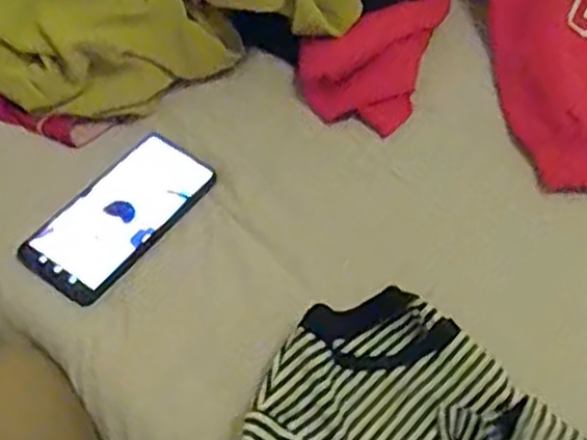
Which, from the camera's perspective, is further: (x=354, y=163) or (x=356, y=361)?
(x=354, y=163)

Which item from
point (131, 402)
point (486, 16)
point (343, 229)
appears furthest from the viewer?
point (486, 16)

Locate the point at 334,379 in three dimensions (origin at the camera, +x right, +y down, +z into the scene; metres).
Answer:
(0.029, 0.116, 0.585)

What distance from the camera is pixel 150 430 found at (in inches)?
22.46

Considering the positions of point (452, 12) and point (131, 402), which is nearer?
point (131, 402)

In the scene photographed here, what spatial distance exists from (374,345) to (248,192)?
0.175m

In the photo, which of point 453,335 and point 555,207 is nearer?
point 453,335

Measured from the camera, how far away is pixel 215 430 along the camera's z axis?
22.39 inches

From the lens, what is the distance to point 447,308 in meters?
0.616

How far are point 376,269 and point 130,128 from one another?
0.253 metres

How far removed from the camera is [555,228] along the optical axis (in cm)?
67.2

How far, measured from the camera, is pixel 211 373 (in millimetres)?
594

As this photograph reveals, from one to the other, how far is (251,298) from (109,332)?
0.360 ft

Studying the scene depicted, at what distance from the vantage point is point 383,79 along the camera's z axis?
73.1 cm

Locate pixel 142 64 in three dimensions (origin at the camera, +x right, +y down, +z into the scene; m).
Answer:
(-0.130, -0.134, 0.703)

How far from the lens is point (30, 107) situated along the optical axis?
70.0cm

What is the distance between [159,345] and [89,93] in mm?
237

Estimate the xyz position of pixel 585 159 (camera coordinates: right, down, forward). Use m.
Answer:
(0.249, -0.052, 0.684)

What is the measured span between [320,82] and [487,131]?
0.513 feet

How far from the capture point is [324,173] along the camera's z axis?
69.8cm

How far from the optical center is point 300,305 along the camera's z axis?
2.059 feet

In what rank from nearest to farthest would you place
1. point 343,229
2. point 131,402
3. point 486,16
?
1. point 131,402
2. point 343,229
3. point 486,16

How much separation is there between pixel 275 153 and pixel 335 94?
76mm
